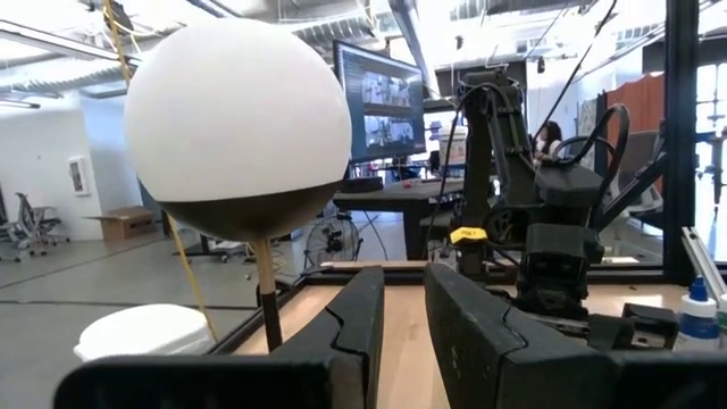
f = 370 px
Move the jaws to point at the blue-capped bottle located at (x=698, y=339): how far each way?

right: 32.6 centimetres and down: 19.6 centimetres

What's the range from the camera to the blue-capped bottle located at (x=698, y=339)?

37.0 centimetres

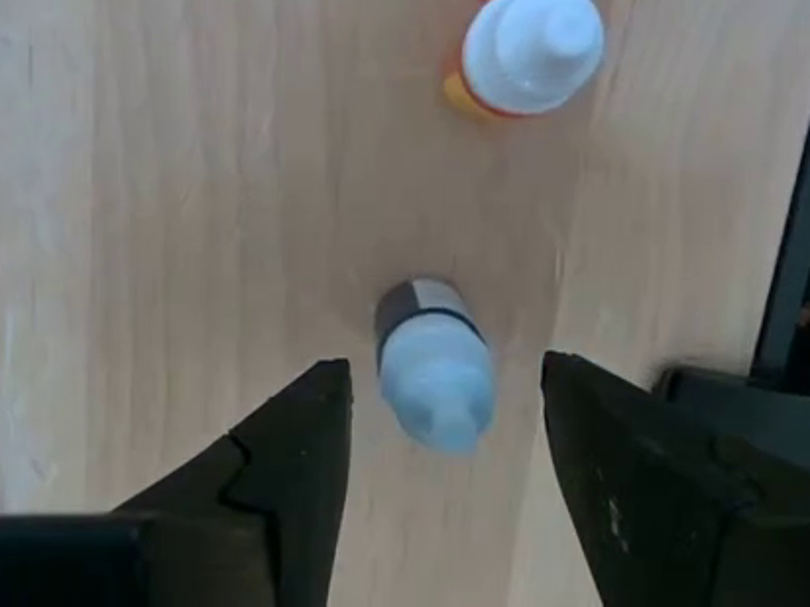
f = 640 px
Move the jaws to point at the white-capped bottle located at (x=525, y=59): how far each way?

right: 0.8 centimetres and up: 5.2 centimetres

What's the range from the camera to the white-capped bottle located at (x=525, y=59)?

8.1 centimetres

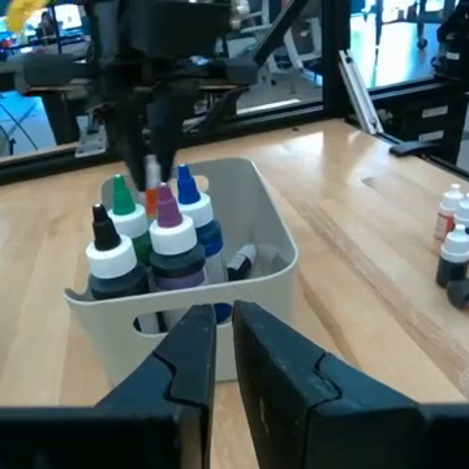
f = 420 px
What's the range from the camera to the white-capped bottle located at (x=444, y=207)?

35.0 centimetres

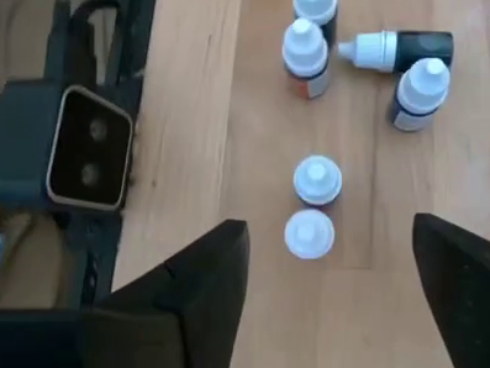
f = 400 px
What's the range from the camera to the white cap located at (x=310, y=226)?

13.4 centimetres

